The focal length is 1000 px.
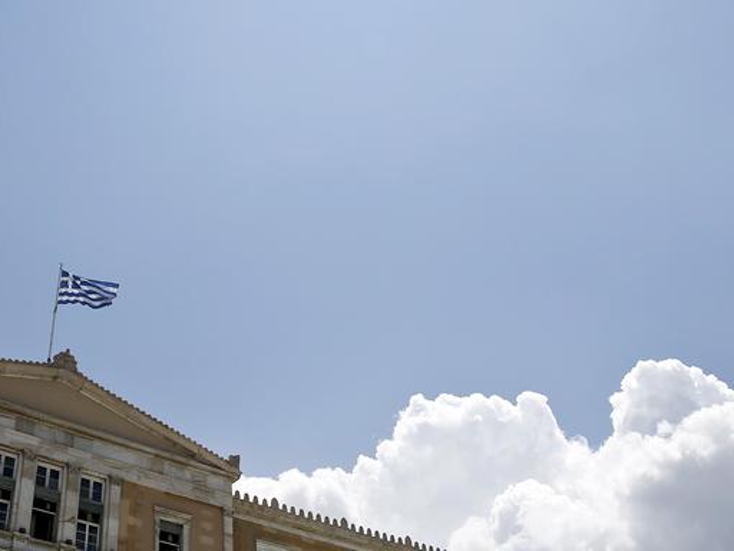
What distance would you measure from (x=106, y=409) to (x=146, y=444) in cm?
166

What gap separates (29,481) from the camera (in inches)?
1073

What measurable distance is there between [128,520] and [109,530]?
745 mm

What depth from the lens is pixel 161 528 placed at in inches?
1159

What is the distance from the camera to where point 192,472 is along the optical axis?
3107cm

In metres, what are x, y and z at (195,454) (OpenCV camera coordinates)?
(-5.47, 5.64, 31.50)

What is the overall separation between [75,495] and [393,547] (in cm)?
1209

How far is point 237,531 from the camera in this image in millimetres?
31416

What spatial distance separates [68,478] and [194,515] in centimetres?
418

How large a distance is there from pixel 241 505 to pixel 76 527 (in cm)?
587

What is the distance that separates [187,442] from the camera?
103ft

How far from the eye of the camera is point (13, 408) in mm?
27951

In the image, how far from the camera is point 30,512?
87.9 feet

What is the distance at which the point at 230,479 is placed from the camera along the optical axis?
3199 centimetres

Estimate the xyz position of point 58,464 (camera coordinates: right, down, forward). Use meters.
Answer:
(-8.89, 5.40, 28.25)

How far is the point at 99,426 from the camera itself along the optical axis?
1178 inches

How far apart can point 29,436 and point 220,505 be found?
6.41 meters

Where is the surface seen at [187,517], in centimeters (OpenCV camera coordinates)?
(-548, 729, 3005)
